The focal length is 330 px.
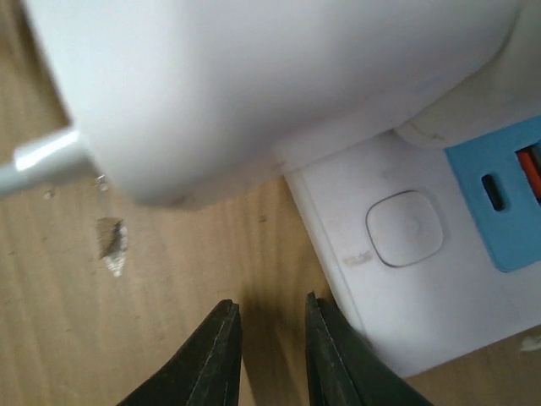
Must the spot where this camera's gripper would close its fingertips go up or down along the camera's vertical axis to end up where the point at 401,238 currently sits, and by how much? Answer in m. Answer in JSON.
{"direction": "up", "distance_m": 0.024}

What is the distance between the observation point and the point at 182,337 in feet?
0.34

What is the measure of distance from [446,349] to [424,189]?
40 mm

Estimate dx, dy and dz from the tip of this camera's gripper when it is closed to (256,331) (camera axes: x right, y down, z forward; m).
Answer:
(-0.005, 0.006, 0.006)

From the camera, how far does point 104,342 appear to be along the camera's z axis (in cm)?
10.3

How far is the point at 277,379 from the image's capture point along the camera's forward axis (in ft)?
0.33

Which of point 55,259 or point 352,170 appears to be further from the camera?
point 55,259

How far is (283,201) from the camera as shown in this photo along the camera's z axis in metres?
0.10

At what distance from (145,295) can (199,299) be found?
0.02 m

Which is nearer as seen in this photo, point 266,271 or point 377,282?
point 377,282

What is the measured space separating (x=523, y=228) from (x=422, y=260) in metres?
0.03

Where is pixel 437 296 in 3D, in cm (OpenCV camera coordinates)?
(4.1, 2.3, 8.2)

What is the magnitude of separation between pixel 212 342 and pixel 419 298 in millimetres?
51

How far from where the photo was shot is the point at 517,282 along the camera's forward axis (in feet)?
0.27

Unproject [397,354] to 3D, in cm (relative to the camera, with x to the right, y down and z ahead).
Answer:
(3.1, 3.7, 8.1)

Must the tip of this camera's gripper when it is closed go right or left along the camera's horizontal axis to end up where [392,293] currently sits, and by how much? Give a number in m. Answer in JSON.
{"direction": "right", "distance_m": 0.029}

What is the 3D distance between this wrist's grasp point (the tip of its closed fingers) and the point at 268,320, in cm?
0.6

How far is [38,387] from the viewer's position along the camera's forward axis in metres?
0.10

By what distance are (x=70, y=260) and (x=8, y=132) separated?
1.83 inches

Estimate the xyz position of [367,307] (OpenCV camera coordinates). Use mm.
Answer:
(24, 26, 82)

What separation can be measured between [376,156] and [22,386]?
0.417 ft

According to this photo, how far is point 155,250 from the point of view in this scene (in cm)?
10.3

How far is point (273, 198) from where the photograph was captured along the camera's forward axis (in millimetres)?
103

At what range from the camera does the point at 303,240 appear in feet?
0.33

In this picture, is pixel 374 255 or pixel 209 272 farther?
pixel 209 272
